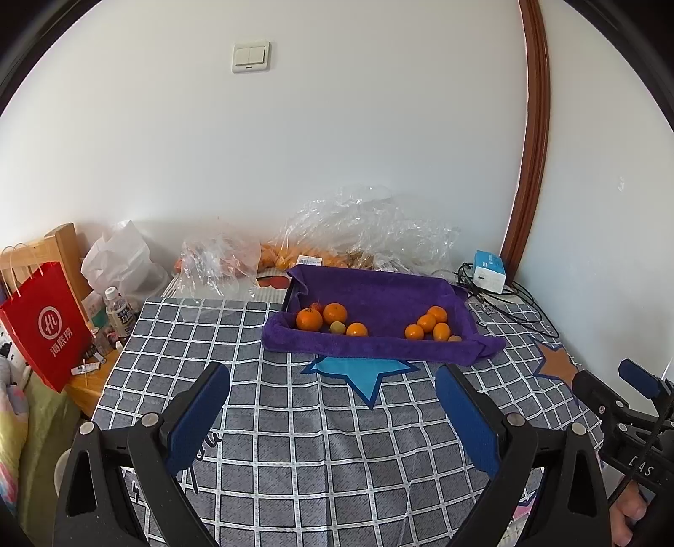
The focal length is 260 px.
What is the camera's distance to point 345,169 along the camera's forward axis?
1.895 feet

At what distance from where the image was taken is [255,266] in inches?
19.82

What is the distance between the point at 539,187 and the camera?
549mm

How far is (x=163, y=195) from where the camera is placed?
552 millimetres

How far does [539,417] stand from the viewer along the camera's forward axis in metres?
0.271

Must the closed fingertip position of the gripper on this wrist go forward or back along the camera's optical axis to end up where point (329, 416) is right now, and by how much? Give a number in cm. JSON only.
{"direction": "forward", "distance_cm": 16.3}

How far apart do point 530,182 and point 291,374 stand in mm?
828

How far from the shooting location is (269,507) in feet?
0.633

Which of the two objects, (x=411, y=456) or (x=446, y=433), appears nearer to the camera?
(x=411, y=456)

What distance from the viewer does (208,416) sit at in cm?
8.4

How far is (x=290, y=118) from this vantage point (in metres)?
0.500

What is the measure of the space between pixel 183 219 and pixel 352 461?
2.209ft

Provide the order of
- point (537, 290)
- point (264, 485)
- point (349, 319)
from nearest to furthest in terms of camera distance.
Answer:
point (264, 485) < point (349, 319) < point (537, 290)

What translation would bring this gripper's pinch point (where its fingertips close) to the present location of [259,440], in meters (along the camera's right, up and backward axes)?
(-0.085, -0.137, -0.125)

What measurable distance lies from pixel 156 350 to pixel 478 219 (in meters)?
0.852

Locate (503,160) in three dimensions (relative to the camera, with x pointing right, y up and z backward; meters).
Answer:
(0.504, 0.392, -0.570)

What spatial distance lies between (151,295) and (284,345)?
0.434m

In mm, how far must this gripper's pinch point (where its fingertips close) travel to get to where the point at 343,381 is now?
239

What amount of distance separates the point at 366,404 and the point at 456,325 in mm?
244

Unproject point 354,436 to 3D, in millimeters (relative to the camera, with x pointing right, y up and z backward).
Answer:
(26, -173, -276)

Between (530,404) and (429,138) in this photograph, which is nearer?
(530,404)

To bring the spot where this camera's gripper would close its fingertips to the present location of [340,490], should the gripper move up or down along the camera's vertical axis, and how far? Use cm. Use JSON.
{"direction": "down", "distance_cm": 17.6}

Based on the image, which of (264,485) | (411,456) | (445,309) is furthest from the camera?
(445,309)

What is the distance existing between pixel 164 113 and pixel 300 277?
565 mm

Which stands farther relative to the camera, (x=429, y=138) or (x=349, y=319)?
(x=429, y=138)

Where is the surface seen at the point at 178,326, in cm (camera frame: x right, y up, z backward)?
(-27.3, -6.0, -39.6)

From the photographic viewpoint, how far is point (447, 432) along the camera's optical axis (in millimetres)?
276
